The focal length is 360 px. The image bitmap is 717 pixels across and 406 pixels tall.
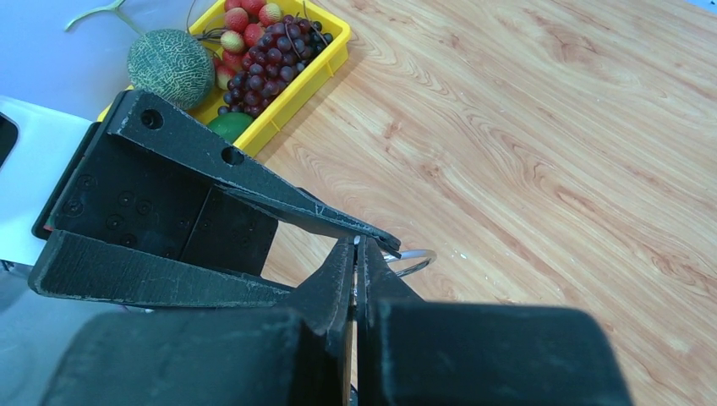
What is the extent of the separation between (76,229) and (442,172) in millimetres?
442

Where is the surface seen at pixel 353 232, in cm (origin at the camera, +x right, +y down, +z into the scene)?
(0.0, 1.3, 15.6)

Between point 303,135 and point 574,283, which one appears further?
point 303,135

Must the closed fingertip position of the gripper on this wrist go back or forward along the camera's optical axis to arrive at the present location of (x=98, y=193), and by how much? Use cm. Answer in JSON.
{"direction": "back", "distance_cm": 1.8}

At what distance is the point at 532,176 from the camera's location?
0.48m

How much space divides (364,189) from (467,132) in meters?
0.17

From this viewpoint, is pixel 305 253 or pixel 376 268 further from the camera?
pixel 305 253

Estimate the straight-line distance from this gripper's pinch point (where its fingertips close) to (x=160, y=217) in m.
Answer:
0.08

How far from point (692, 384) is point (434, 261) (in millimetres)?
291

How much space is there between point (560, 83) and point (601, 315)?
1.036 ft

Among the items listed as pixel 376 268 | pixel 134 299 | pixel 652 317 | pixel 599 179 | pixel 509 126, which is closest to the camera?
pixel 376 268

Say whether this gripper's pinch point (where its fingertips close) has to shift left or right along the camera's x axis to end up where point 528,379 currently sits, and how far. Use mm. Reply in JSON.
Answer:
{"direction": "right", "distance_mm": 20}

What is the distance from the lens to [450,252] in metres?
0.47

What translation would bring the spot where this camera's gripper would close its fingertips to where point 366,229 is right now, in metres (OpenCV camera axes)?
(0.011, -0.006, 0.007)

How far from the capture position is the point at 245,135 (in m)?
0.52

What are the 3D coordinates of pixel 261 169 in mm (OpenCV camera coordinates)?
(-39, -13, 153)

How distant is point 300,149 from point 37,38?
0.38 metres

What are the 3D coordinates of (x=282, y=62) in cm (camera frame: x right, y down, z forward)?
(-10.4, -20.0, 52.2)

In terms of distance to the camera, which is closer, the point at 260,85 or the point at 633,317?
the point at 633,317

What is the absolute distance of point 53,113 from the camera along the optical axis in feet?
0.45

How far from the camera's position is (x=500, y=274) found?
0.45 metres

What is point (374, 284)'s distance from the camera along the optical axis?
92 millimetres

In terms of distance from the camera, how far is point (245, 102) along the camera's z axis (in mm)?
553

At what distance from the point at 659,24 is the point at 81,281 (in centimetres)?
71.4

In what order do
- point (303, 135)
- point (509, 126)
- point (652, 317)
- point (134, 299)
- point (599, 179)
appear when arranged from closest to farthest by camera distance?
point (134, 299) < point (652, 317) < point (599, 179) < point (509, 126) < point (303, 135)

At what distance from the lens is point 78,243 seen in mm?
120

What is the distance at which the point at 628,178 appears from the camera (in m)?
0.46
